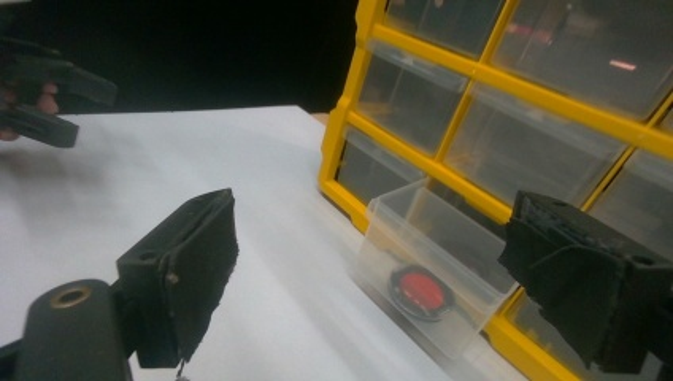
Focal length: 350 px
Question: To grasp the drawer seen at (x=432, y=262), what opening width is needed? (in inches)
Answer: 4.3 inches

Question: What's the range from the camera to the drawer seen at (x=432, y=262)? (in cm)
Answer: 24.4 centimetres

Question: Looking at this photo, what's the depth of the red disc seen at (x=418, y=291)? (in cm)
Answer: 26.7 centimetres

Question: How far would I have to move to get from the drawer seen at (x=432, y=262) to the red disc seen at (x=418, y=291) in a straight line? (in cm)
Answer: 3.5 centimetres

